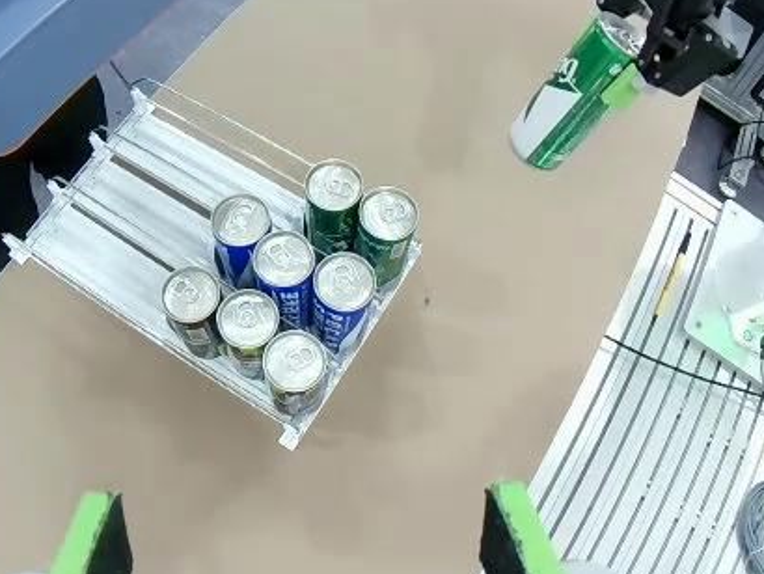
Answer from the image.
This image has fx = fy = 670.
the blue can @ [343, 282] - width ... 4.4 centimeters
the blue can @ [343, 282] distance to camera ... 54.5 centimeters
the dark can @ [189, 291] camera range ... 56.1 centimeters
